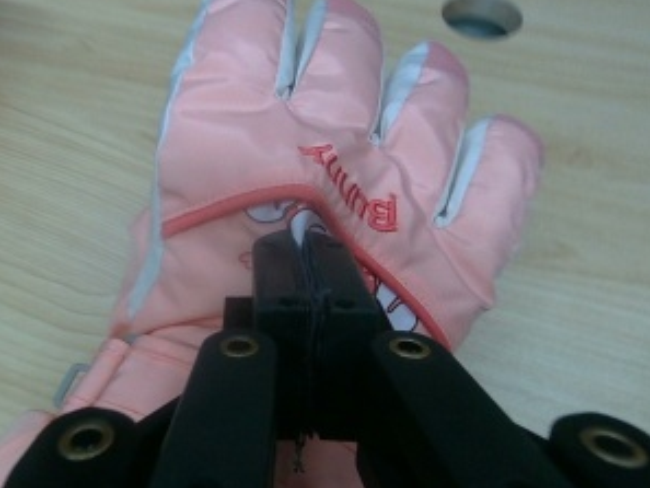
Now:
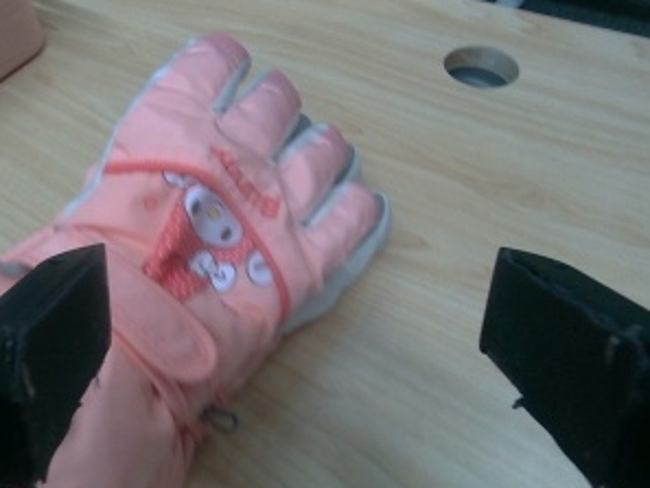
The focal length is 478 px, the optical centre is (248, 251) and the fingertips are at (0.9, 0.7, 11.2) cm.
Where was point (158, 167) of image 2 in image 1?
[237, 204]
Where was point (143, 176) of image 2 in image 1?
[219, 224]
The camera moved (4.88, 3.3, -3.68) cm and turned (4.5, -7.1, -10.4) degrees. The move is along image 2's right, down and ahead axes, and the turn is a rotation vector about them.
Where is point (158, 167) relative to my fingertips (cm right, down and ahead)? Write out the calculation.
Same point in image 1: (237, 204)
Lens distortion: small
Without the rotation = (237, 204) rotated by (-4.5, 7.1, 10.4) degrees = (301, 246)
Shift in x = 301 - 158 = 143 px
Pixels from centre = 301 - 248 = 53 px
Depth = (focal length · move right - pixels from centre · move ahead) / shift = (478 · 4.88 - 53 · (-3.68)) / 143 = (2332.64 - (-195.04)) / 143 = 2527.68 / 143 = 17.7 cm
Right of the camera = (x - centre x) · depth / focal length = (158 - 248) · 17.7 / 478 = -3.3 cm
Down from the camera = (y - centre y) · depth / focal length = (167 - 251) · 17.7 / 478 = -3.1 cm
Offset = (right, down, depth) - fingertips = (-3.3, -3.1, 17.7) - (0.9, 0.7, 11.2) = (-4.2, -3.8, 6.5) cm
Would the fingertips close on that exact spot? no
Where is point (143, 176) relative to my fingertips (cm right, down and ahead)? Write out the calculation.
Same point in image 1: (219, 224)
Lens distortion: small
Without the rotation = (219, 224) rotated by (-4.5, 7.1, 10.4) degrees = (280, 262)
Shift in x = 280 - 143 = 137 px
Pixels from centre = 280 - 248 = 32 px
Depth = (focal length · move right - pixels from centre · move ahead) / shift = (478 · 4.88 - 32 · (-3.68)) / 137 = (2332.64 - (-117.76)) / 137 = 2450.4 / 137 = 17.9 cm
Right of the camera = (x - centre x) · depth / focal length = (143 - 248) · 17.9 / 478 = -3.9 cm
Down from the camera = (y - centre y) · depth / focal length = (176 - 251) · 17.9 / 478 = -2.8 cm
Offset = (right, down, depth) - fingertips = (-3.9, -2.8, 17.9) - (0.9, 0.7, 11.2) = (-4.8, -3.5, 6.7) cm
Would the fingertips close on that exact spot? no
